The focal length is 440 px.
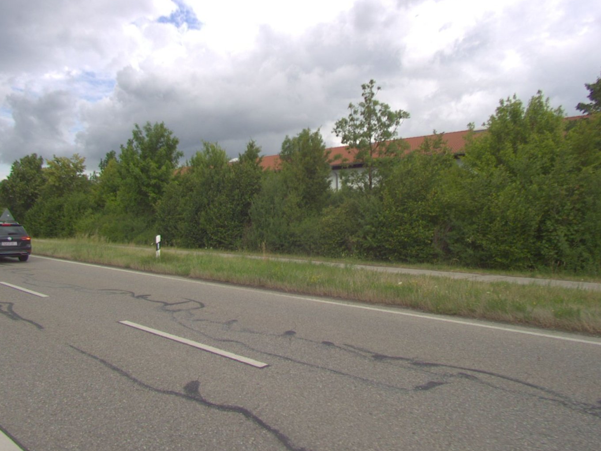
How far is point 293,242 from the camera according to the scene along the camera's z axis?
19.6 metres

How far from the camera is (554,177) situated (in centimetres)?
1558

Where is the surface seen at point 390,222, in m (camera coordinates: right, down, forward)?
(3.17, -0.11, 16.05)

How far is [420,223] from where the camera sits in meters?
16.1

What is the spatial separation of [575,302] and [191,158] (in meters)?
28.2

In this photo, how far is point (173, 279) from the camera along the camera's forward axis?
39.6 ft

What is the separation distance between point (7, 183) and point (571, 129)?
47.6 meters

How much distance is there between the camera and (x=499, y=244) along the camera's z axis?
46.5 ft

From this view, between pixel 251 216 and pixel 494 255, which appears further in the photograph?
pixel 251 216

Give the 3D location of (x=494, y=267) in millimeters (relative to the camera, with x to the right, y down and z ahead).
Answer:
(6131, 1295, 14541)

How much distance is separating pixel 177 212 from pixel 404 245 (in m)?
14.0

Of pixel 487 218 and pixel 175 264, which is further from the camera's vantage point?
pixel 487 218

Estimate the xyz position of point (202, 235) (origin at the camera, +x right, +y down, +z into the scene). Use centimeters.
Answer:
(-540, 56, 2379)

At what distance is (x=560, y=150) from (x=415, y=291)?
27.8ft

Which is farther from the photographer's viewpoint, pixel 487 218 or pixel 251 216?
pixel 251 216

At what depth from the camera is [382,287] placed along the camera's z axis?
365 inches

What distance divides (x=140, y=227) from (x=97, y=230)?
18.1ft

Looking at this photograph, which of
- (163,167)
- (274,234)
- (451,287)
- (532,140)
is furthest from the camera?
(163,167)

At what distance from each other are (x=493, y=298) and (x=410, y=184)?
8.65 metres

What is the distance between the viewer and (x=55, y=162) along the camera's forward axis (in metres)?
39.0

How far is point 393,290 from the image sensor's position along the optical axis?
8.47m

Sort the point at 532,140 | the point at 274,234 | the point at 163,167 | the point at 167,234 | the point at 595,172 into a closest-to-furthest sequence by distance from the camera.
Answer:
1. the point at 595,172
2. the point at 532,140
3. the point at 274,234
4. the point at 167,234
5. the point at 163,167

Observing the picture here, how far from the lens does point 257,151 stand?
2734 centimetres
